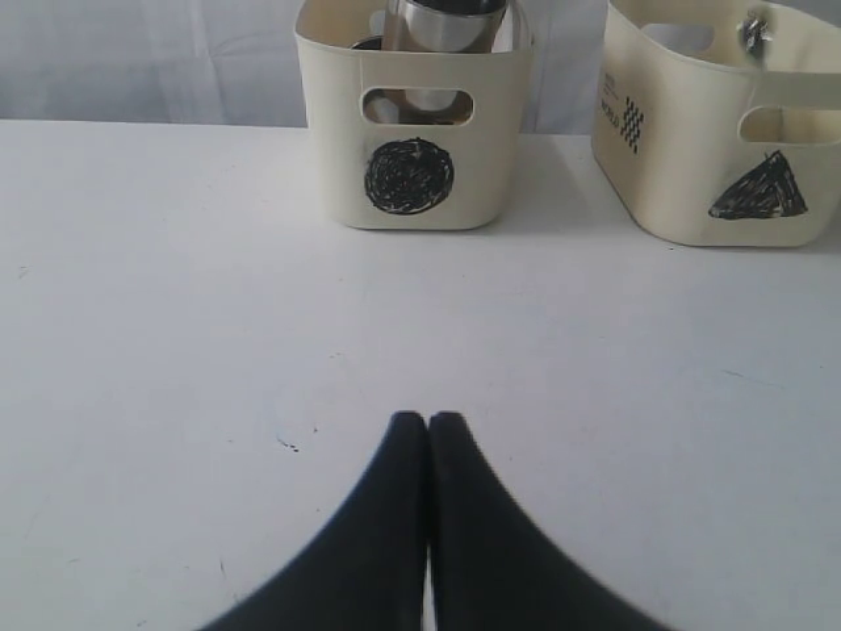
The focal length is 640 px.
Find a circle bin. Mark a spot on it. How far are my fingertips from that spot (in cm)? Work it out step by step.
Where the fingertips would meet: at (427, 459), depth ≈ 12.0 cm
Circle bin: at (392, 174), depth ≈ 48.1 cm
Forward = object depth - fingertip depth = 48.1 - 12.0 = 36.1 cm
Right of the fingertips ≈ -2.1 cm
Down from the fingertips ≈ -11.6 cm
Straight-line distance = sqrt(forward^2 + right^2 + down^2) = sqrt(36.1^2 + (-2.1)^2 + (-11.6)^2) = 38.0 cm
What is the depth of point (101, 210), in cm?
53.3
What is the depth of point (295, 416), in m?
0.349
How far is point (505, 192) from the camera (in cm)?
52.5
